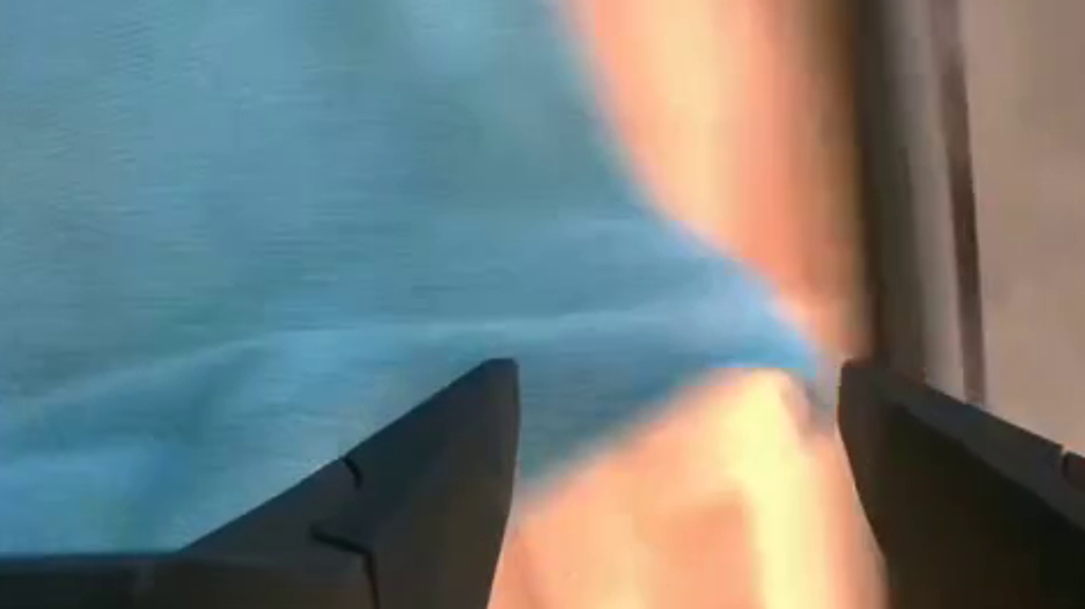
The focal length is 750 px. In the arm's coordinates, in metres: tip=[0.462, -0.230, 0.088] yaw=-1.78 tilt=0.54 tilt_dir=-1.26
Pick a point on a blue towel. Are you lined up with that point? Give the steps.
Blue towel: pixel (272, 198)
Spot straight below the gripper: (510, 310)
Error right in the image ~ -0.053 m
Error up in the image ~ 0.028 m
Image right, in the arm's axes = (cos(yaw), sin(yaw)) = (cos(-1.78), sin(-1.78)) = (-0.208, -0.978)
Image up, in the arm's axes = (-sin(yaw), cos(yaw)) = (0.978, -0.208)
Move = error right * image right + error up * image up = -0.053 * (-0.208, -0.978) + 0.028 * (0.978, -0.208) = (0.038, 0.046) m
New position = tip + move = (0.462, -0.230) + (0.038, 0.046) = (0.500, -0.184) m
Length of the move = sqrt(0.038**2 + 0.046**2) = 0.060 m
Lined up (within 0.02 m)? 0.060 >= 0.02, so no
